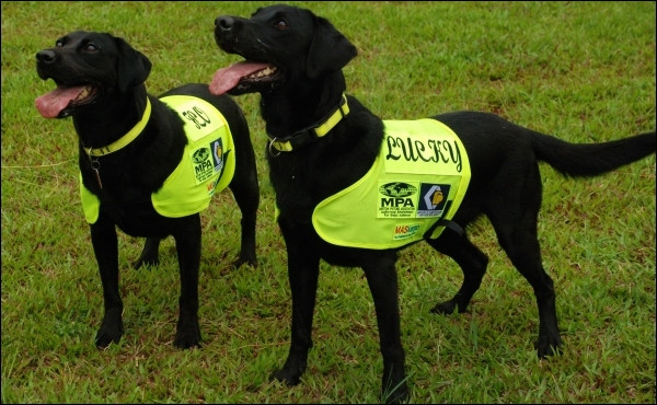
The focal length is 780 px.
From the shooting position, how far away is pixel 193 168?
13.6 ft

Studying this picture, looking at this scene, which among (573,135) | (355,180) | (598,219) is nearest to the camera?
(355,180)

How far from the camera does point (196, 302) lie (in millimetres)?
4262

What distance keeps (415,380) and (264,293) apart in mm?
1198

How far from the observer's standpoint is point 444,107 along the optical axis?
6988 millimetres

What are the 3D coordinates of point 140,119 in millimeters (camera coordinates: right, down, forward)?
(-932, -410, 3887)

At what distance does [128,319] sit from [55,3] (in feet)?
19.6

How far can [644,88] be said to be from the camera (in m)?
7.33

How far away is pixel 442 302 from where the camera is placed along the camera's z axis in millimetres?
4574

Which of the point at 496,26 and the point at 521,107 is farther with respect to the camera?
the point at 496,26

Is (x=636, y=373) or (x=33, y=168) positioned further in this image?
(x=33, y=168)

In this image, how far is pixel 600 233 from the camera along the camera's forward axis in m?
5.26

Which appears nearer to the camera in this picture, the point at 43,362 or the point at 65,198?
the point at 43,362

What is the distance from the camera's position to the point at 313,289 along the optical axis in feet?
12.4

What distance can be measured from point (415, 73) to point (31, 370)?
479 cm

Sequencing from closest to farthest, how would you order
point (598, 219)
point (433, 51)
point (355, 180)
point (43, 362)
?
point (355, 180) < point (43, 362) < point (598, 219) < point (433, 51)

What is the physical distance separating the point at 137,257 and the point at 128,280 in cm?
30

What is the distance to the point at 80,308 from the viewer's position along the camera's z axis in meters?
4.48

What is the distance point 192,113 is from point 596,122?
3.82 m

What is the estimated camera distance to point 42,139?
6422mm

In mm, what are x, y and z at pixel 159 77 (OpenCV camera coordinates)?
(-1611, -1194, 7457)

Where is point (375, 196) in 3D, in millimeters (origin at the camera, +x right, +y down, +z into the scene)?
(204, -26, 3438)

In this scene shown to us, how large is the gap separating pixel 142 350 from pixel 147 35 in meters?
5.04
